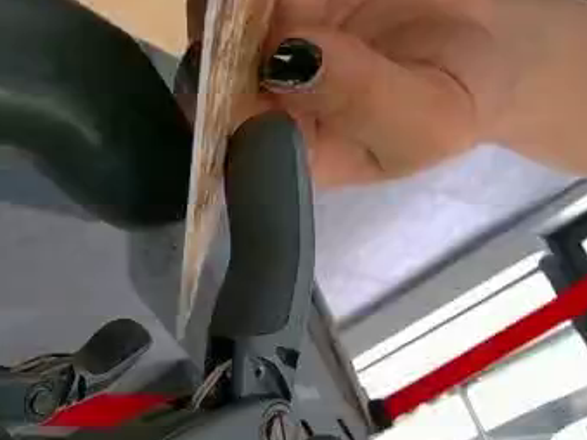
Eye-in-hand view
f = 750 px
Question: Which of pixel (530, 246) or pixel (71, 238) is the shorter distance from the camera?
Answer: Pixel (71, 238), by the look of it.

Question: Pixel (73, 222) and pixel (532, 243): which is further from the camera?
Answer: The more distant is pixel (532, 243).

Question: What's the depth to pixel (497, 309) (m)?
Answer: Pixel (497, 309) sits about 3.9 m away.

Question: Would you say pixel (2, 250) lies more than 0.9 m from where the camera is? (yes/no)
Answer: yes

